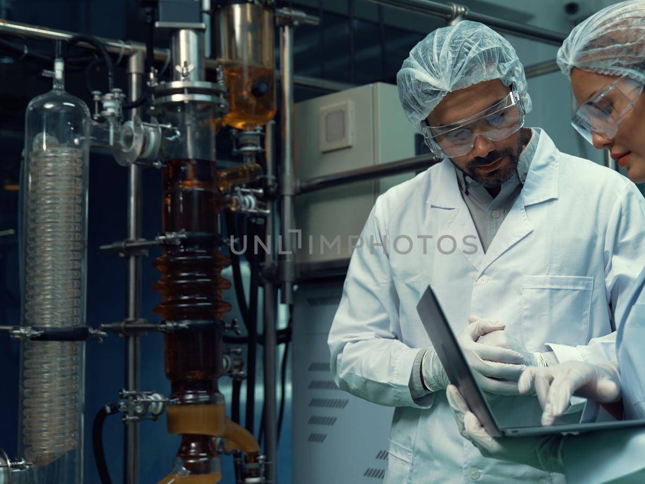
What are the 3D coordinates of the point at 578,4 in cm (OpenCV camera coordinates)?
(83, -77, 275)

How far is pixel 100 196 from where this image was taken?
219 cm

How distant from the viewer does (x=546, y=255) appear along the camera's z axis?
137cm

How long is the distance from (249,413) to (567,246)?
3.15 ft

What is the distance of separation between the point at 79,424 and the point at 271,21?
990mm

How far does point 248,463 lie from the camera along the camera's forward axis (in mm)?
1919

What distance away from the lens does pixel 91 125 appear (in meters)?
1.70

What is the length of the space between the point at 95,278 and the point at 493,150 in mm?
1151

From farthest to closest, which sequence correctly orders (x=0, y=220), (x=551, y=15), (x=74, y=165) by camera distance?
1. (x=551, y=15)
2. (x=0, y=220)
3. (x=74, y=165)

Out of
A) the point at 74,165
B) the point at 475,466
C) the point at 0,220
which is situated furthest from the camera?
the point at 0,220

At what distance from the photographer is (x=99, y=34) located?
2228 mm

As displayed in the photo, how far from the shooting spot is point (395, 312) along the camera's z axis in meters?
1.52

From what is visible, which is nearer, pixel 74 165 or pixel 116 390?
pixel 74 165

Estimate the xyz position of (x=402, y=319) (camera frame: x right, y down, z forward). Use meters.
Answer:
(0.14, 0.14, 1.49)

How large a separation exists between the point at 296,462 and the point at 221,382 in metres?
0.33

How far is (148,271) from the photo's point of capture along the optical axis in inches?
88.0

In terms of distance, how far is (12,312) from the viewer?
203cm

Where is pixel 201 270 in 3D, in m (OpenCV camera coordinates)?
(-0.25, 0.06, 1.79)

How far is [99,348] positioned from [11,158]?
504 mm

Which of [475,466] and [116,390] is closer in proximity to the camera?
[475,466]

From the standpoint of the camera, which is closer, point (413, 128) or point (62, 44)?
point (62, 44)

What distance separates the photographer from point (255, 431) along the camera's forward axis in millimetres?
2348

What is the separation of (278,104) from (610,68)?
5.01 ft
